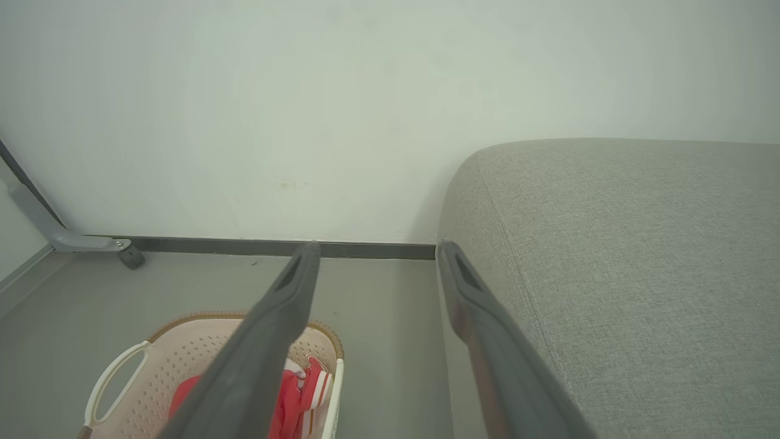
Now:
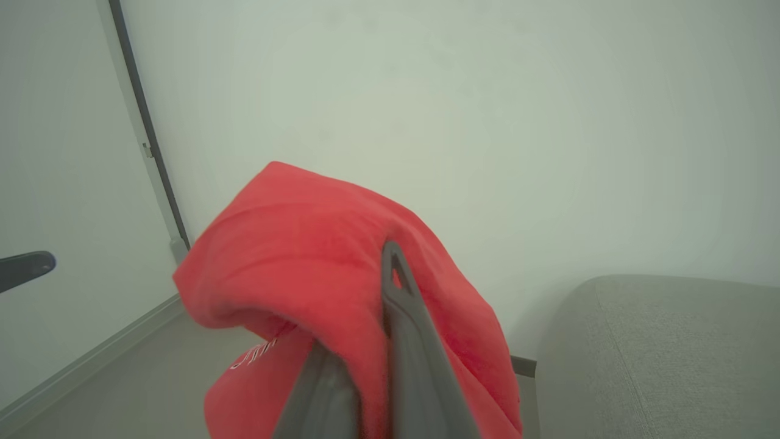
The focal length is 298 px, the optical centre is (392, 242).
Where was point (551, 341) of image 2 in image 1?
[444, 218]
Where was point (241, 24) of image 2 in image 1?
out of view
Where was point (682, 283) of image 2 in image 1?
[551, 141]
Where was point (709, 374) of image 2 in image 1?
[565, 204]
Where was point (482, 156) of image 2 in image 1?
[355, 21]
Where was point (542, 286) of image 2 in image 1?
[434, 170]
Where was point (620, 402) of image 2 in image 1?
[491, 243]
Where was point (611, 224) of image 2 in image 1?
[491, 93]
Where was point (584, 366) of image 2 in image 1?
[465, 225]
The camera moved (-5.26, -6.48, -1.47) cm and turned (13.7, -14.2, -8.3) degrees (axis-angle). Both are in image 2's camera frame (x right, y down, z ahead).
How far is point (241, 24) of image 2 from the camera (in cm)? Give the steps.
In image 1: out of view, so can't triangulate
Estimated depth: about 55.7 cm
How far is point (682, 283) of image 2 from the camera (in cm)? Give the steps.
In image 1: (551, 141)
Lens distortion: too large to triangulate
Estimated depth: about 39.9 cm
